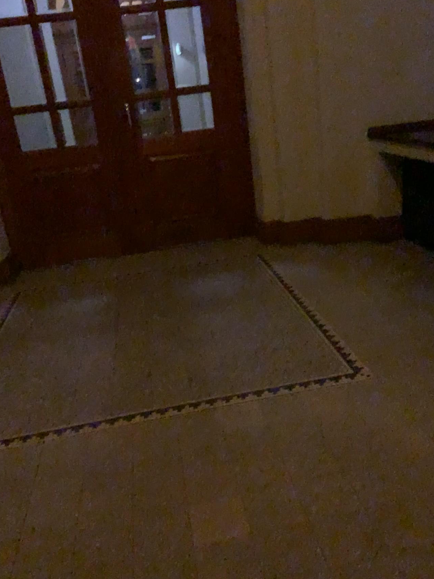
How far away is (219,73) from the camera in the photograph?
16.4 feet

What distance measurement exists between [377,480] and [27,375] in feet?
6.68

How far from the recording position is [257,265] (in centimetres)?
458

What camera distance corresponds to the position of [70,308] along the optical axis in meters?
4.09

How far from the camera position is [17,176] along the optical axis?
16.4 feet

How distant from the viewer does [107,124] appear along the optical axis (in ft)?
16.4

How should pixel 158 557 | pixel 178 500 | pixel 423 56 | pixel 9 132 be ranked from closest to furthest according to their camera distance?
pixel 158 557
pixel 178 500
pixel 423 56
pixel 9 132

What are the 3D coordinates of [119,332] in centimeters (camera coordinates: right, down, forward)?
(-64, 28, 358)

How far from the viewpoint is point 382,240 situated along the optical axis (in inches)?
188

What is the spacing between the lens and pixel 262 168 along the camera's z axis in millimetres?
4934

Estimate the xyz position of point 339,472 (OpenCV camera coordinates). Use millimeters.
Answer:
(464, 694, 2051)

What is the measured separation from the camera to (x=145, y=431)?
2.48 m

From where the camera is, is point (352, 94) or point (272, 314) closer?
point (272, 314)

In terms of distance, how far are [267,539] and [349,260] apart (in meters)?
3.01

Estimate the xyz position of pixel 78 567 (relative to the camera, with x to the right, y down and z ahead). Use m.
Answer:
(-0.45, 0.91, 1.78)

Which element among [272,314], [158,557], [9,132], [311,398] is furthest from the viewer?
[9,132]

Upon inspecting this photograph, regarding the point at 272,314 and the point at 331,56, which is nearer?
the point at 272,314

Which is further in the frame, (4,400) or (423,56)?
(423,56)

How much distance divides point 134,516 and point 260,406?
0.82 meters

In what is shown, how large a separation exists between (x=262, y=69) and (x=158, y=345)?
8.57ft

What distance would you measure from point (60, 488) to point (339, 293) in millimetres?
2298

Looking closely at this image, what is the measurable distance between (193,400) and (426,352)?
124 cm

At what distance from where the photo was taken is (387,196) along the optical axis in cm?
468
